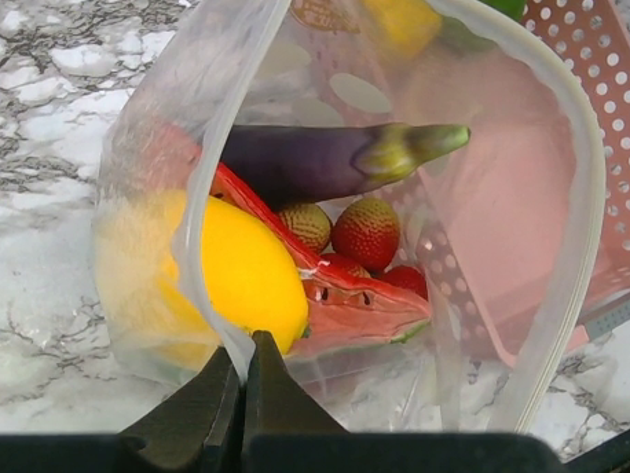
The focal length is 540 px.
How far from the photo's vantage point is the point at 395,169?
227mm

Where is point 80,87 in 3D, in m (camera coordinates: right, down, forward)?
(-0.150, -0.095, 0.340)

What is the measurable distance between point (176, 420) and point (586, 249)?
5.32 inches

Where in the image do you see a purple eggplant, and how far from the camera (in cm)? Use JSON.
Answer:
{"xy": [312, 160], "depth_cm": 24.1}

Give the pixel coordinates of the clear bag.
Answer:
(546, 212)

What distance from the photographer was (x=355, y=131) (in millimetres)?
233

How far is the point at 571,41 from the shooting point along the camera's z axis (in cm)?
43.2

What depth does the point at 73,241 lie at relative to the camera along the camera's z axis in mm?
315

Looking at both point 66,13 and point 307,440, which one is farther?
point 66,13

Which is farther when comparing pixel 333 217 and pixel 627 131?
pixel 627 131

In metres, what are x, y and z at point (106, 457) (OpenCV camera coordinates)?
(-0.013, 0.014, 0.032)

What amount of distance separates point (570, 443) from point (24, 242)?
16.03 inches

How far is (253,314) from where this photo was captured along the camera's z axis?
184mm

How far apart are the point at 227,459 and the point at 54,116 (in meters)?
0.343

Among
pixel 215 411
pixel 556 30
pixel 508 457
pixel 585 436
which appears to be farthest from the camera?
pixel 556 30

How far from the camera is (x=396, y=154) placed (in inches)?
8.77

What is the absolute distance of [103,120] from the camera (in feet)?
1.114

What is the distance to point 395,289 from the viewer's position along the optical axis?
242mm
